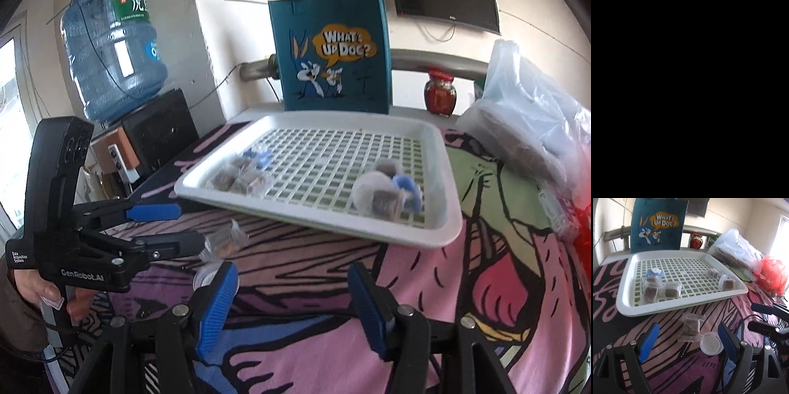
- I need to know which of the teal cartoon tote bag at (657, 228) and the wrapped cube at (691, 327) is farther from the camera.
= teal cartoon tote bag
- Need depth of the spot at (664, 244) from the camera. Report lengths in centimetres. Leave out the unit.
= 39.6
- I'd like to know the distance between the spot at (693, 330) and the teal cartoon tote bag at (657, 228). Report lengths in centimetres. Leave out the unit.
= 44.7
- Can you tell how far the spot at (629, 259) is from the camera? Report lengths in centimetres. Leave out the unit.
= 21.6
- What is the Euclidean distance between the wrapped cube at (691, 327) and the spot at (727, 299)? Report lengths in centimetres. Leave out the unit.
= 13.8
